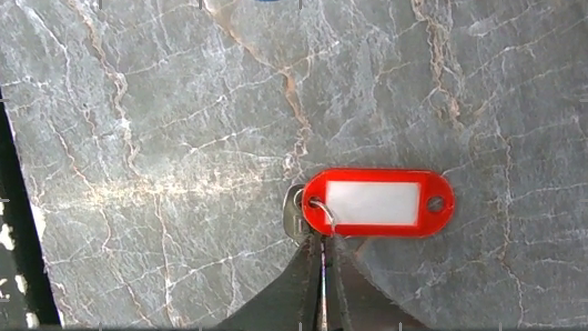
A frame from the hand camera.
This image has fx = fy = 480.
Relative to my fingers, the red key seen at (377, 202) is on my right.
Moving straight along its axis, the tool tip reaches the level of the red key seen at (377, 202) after 8 millimeters.
